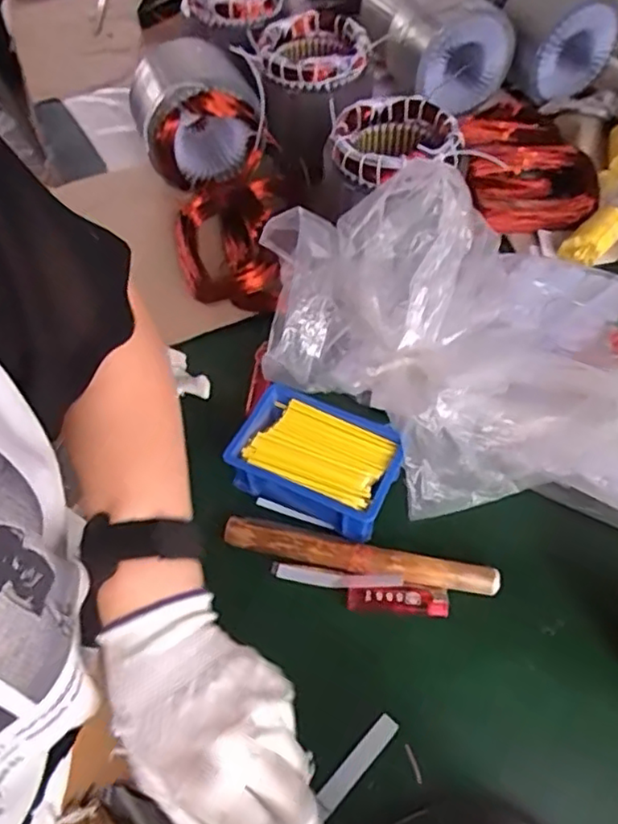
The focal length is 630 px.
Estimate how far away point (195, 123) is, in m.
0.758
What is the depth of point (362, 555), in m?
0.532
